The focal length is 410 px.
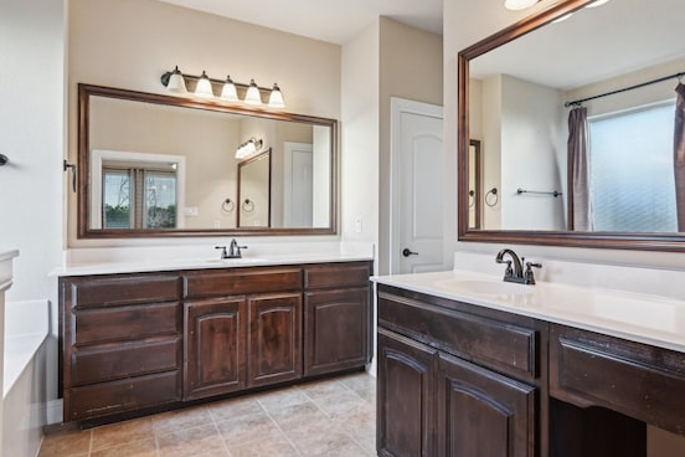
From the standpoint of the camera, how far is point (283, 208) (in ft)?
11.2

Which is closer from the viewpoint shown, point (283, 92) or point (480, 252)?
point (480, 252)

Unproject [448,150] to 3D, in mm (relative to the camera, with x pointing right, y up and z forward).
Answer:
(615, 449, 2322)

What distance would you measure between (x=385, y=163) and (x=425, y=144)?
16.7 inches

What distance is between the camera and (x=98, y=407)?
2371 mm

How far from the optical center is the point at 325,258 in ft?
10.0

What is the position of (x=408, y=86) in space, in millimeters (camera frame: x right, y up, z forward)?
(536, 1141, 3227)

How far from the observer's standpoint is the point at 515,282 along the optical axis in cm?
178

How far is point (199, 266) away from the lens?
8.56 ft

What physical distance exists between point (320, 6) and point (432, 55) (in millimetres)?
1010

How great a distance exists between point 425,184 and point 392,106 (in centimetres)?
68

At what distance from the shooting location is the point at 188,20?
3041 millimetres

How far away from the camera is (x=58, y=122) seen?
2486mm

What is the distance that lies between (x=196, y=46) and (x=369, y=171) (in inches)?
63.1

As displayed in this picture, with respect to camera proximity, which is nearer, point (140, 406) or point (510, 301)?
point (510, 301)

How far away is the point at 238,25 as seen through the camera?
10.6 ft

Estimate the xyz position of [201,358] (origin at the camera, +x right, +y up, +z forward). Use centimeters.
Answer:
(-88, -81, 262)

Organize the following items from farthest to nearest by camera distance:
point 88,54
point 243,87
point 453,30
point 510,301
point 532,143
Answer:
point 243,87, point 88,54, point 453,30, point 532,143, point 510,301

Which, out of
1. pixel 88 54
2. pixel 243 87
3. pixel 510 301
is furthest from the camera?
pixel 243 87

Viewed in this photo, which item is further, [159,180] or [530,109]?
[159,180]

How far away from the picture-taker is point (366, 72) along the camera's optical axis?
3278 mm

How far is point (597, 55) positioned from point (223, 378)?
2.68 m

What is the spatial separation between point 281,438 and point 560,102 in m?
2.20
